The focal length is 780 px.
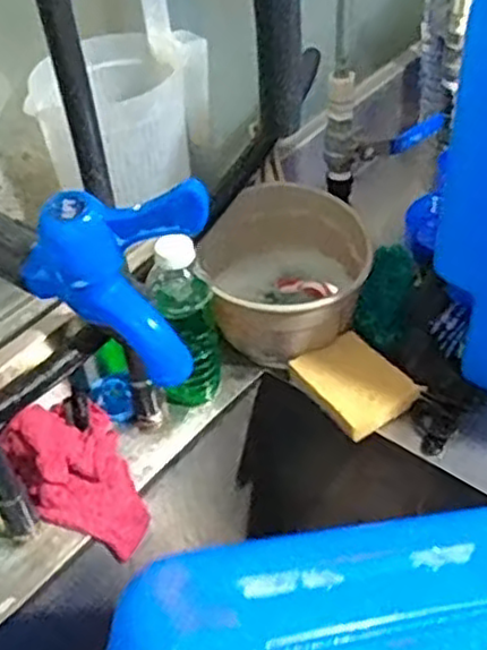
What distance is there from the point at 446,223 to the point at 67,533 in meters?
0.402

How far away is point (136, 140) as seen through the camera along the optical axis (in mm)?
694

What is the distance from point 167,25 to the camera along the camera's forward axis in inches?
29.70

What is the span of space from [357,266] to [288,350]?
0.124m

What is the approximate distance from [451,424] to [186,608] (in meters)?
0.342

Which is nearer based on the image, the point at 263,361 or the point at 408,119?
the point at 263,361

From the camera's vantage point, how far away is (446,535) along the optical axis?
21.23 inches

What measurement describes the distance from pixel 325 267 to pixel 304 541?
1.205ft

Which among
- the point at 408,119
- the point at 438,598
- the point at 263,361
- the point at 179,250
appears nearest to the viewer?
the point at 438,598

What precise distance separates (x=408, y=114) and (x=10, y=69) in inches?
21.19

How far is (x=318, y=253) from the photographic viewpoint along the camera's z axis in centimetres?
82.2

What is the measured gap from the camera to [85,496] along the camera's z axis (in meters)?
0.667

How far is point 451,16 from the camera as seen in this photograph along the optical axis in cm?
93.1

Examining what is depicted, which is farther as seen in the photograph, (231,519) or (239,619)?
(231,519)

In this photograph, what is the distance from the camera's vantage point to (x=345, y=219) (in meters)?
0.788

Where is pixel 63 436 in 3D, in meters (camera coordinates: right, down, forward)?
(-0.156, 0.097, 0.682)

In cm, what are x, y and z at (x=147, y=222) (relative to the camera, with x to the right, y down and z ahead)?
(-3.6, -3.9, 29.8)

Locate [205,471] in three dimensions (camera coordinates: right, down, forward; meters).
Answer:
(-0.038, 0.151, 0.801)

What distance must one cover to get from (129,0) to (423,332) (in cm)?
42.0

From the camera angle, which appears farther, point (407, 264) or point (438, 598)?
point (407, 264)

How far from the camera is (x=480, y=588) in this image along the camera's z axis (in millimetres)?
508

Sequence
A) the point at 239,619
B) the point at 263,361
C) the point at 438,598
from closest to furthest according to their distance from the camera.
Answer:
1. the point at 239,619
2. the point at 438,598
3. the point at 263,361

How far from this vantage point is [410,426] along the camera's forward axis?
700 millimetres
